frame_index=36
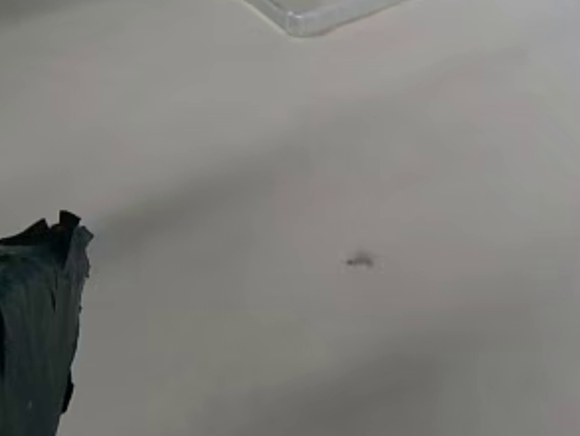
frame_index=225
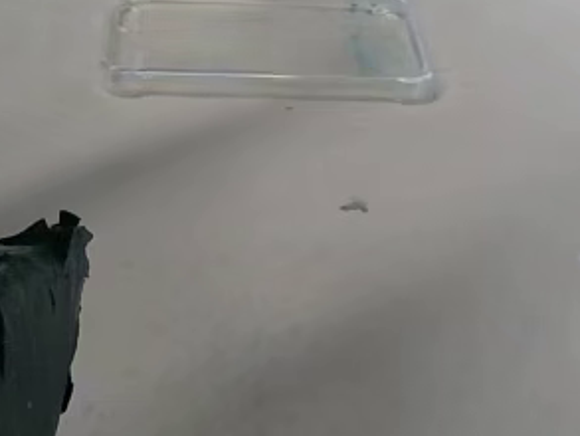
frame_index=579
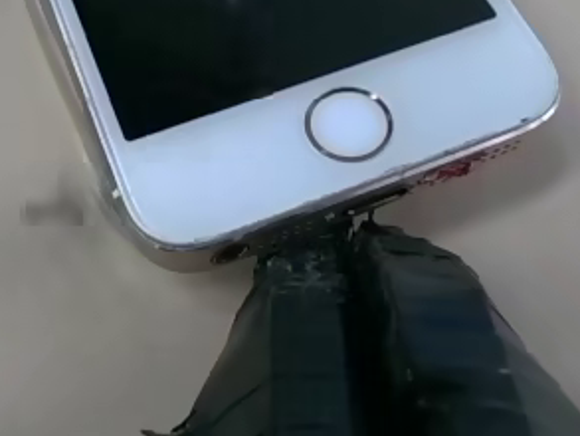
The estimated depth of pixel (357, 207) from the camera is 0.096 m.
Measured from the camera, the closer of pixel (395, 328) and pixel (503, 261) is pixel (395, 328).
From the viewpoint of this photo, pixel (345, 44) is 0.101 m away.
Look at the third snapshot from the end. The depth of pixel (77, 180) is 0.262 m.
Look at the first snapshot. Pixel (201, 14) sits 0.338 m from the camera.
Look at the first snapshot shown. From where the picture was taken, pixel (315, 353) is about 0.220 m away.
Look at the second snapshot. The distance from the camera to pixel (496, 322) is 0.216 m.
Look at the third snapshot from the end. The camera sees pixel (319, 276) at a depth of 0.240 m.
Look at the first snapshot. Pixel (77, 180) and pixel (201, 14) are 0.113 m apart.
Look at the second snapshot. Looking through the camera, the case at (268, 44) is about 0.287 m away.
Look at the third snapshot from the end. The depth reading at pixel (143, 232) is 0.248 m.
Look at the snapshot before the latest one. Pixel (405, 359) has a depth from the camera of 0.205 m.
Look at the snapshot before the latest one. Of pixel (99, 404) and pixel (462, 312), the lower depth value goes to pixel (99, 404).
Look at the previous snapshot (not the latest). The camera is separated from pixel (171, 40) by 0.282 m.
